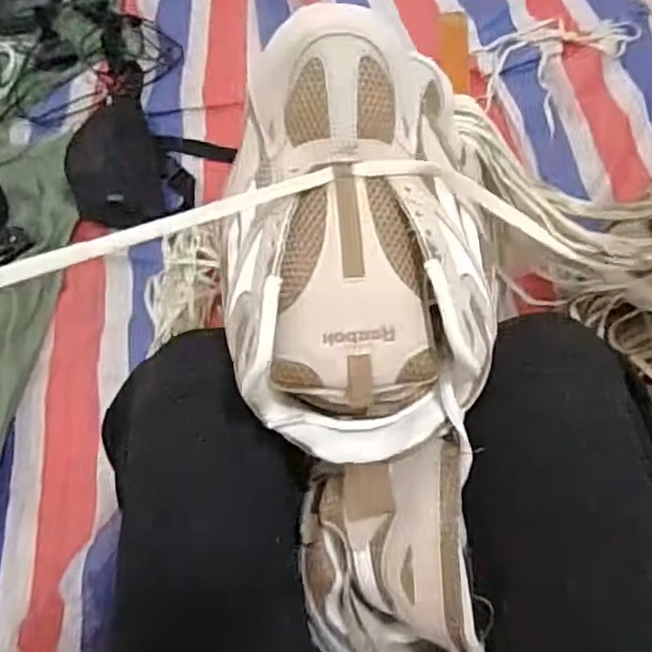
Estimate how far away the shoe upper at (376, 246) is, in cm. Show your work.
Opposite edges: (361, 6), (358, 465)
Actual size ≈ 25.1 cm
Apparent size = √((361 - 358)² + (465 - 6)²) = 459 px
Focal length ≈ 640 px
Depth = focal length · actual size / apparent size = 640 · 25.1 / 459 = 35.0 cm
